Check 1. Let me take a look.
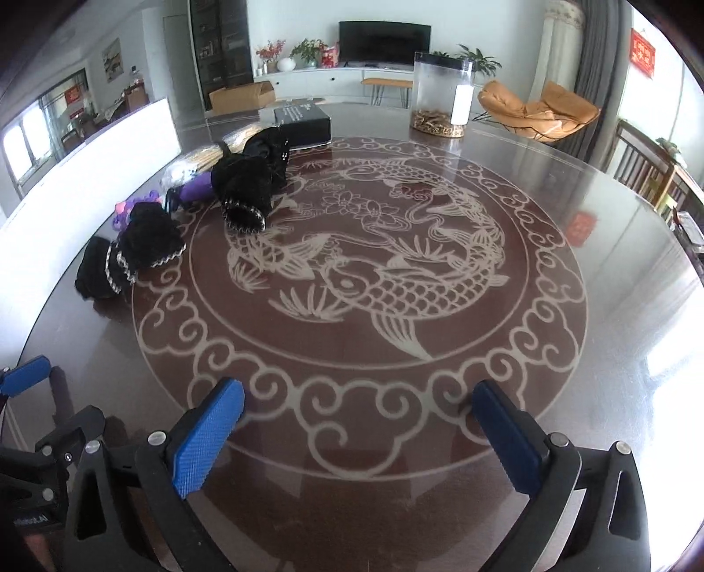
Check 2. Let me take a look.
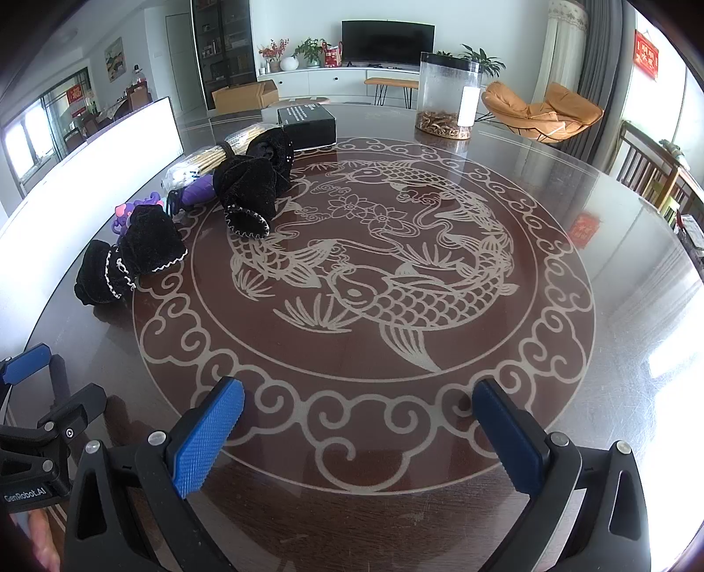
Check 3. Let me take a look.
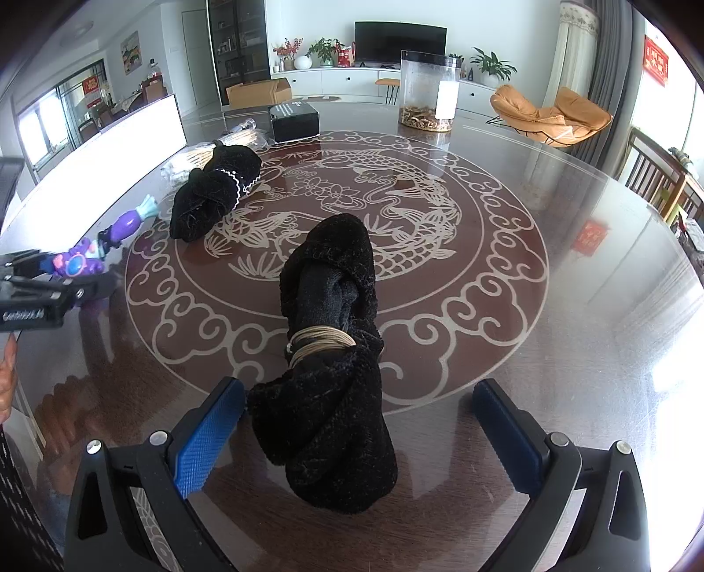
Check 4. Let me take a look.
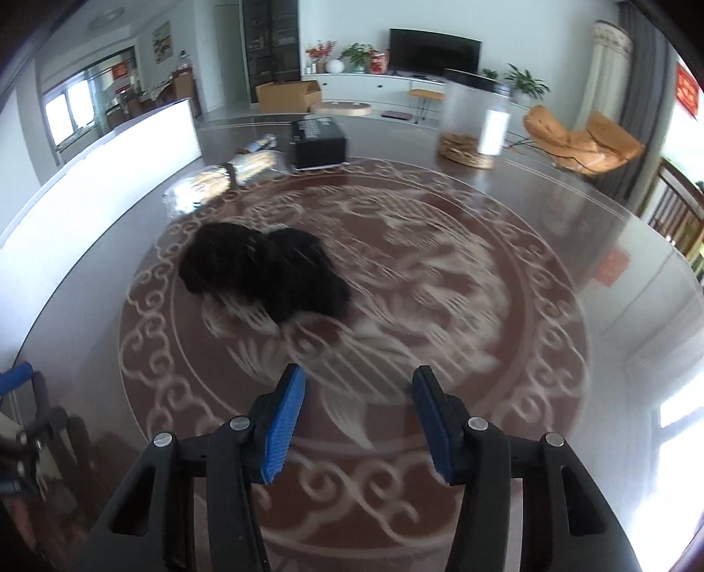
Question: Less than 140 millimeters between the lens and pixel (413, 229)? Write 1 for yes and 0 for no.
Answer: 0

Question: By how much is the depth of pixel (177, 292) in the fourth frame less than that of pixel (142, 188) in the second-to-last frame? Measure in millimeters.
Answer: 89 millimeters.

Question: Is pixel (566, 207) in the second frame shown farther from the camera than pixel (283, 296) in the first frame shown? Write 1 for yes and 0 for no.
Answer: 1

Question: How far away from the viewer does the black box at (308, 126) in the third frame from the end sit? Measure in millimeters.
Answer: 242 millimeters.

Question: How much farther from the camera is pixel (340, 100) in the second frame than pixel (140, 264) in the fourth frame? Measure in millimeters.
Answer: 1960 millimeters.

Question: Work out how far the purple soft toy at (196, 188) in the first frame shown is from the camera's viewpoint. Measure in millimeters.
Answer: 192 millimeters.

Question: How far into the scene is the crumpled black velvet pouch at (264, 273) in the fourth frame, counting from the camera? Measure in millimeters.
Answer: 137 millimeters.

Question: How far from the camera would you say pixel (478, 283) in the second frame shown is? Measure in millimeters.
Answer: 153 millimeters.

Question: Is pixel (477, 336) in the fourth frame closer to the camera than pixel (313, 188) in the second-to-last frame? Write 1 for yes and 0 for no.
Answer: 1

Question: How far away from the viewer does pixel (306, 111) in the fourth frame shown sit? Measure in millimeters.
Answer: 2195 millimeters.

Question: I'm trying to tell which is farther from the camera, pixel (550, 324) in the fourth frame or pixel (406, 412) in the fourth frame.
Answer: Pixel (550, 324) in the fourth frame.

